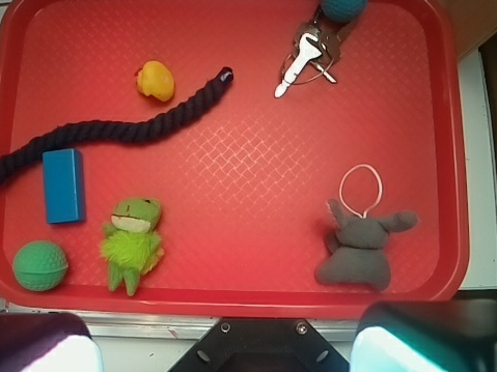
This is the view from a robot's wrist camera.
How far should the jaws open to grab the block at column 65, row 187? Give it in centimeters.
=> Best guess: 3.3 centimeters.
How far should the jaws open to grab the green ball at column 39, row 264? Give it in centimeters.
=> Best guess: 4.2 centimeters.
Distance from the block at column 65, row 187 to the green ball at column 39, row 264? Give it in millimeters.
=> 67 millimeters
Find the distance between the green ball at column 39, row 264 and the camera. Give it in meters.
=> Looks like 0.264 meters.
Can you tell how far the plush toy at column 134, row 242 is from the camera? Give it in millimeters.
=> It's 266 millimeters away.
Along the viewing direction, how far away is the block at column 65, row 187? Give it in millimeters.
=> It's roughly 284 millimeters from the lens.
